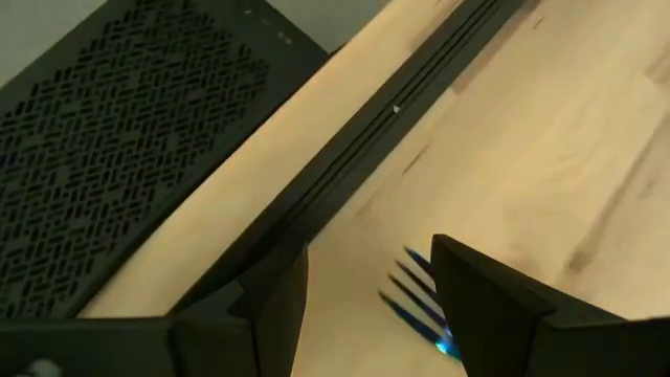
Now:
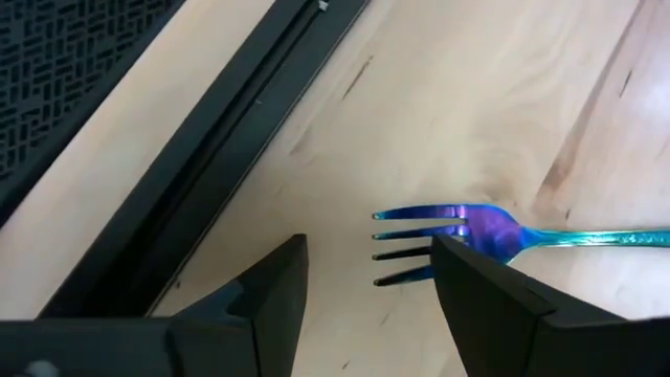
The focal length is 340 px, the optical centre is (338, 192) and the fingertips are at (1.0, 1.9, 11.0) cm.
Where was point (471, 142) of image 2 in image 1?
[503, 221]
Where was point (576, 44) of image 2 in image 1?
[602, 152]
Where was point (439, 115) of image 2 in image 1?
[478, 196]
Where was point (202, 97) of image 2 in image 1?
[300, 172]
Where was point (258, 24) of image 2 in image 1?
[351, 117]
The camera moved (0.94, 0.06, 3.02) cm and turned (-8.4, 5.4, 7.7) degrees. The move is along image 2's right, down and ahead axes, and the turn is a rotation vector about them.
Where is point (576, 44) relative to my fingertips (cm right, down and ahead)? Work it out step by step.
Same point in image 1: (602, 152)
Lens distortion: small
Corrected for the turn = (602, 152) rotated by (8.4, -5.4, -7.7) degrees = (551, 72)
Parallax in y = 72 − 44 = 28 px
Pixels from centre = 72 − 192 = -120 px
Depth = (focal length × move down − pixels from centre × move ahead) / parallax = (340 × 0.06 − (-120) × 3.02) / 28 = (20.4 − (-362.4)) / 28 = 382.8 / 28 = 13.7 cm
Right of the camera ≈ 9.8 cm
Down from the camera ≈ -6.0 cm
From the fingertips = (right, down, depth) − fingertips = (9.8, -6.0, 13.7) − (1.0, 1.9, 11.0) = (8.8, -7.9, 2.7) cm
Between the fingers? no
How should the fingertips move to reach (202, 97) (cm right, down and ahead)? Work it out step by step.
Same point in image 1: (300, 172)
Lens distortion: small
Corrected for the turn = (300, 172) rotated by (8.4, -5.4, -7.7) degrees = (260, 128)
Parallax in x = 260 − 202 = 58 px
Pixels from centre = 260 − 338 = -78 px
Depth = (focal length × move right − pixels from centre × move ahead) / parallax = (340 × 0.94 − (-78) × 3.02) / 58 = (319.6 − (-235.56)) / 58 = 555.16 / 58 = 9.6 cm
Right of the camera = (x − centre x) × depth / focal length = (202 − 338) × 9.6 / 340 = -3.8 cm
Down from the camera = (y − centre y) × depth / focal length = (97 − 192) × 9.6 / 340 = -2.7 cm
From the fingertips = (right, down, depth) − fingertips = (-3.8, -2.7, 9.6) − (1.0, 1.9, 11.0) = (-4.8, -4.6, -1.4) cm
Between the fingers? no
